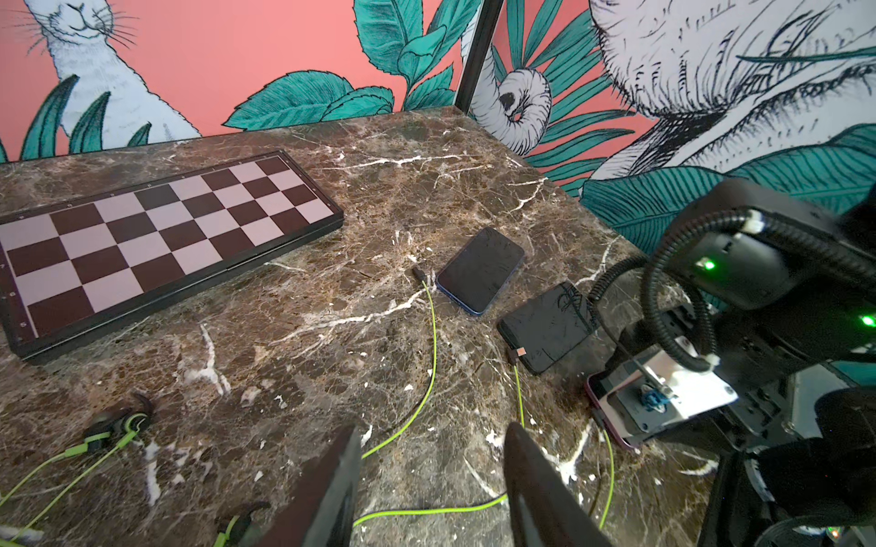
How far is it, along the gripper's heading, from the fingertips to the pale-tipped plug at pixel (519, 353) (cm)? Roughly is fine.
20cm
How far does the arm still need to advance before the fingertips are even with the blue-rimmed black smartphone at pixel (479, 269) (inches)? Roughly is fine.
12in
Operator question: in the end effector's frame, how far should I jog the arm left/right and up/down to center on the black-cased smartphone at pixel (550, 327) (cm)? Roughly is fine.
15cm right and 15cm down
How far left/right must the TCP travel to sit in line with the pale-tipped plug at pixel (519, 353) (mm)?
99mm right
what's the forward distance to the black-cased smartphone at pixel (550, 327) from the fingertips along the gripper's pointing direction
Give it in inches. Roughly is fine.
10in
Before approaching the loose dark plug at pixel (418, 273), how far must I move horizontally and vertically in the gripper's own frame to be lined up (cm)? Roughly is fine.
2cm left and 9cm down
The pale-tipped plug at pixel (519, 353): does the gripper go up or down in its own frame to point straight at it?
down
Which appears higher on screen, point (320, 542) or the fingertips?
the fingertips
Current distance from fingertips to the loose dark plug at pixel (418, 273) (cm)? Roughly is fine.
29cm
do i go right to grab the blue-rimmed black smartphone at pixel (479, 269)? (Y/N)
Y
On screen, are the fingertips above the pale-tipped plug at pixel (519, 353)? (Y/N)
N
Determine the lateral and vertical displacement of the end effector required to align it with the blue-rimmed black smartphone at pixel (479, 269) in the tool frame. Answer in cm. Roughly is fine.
7cm right and 10cm down
